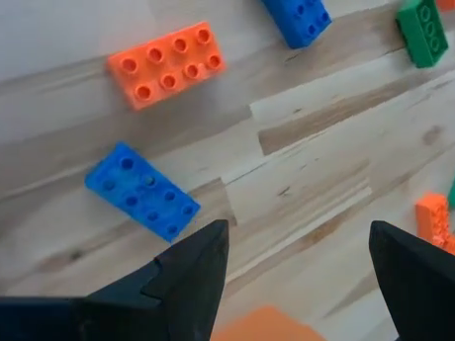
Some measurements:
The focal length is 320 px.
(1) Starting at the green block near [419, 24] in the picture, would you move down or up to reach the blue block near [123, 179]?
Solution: down
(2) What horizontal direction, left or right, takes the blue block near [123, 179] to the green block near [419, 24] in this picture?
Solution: right
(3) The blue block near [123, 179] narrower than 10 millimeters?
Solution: no
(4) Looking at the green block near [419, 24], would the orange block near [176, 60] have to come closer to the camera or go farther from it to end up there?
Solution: farther
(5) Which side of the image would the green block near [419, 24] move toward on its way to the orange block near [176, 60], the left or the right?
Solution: left
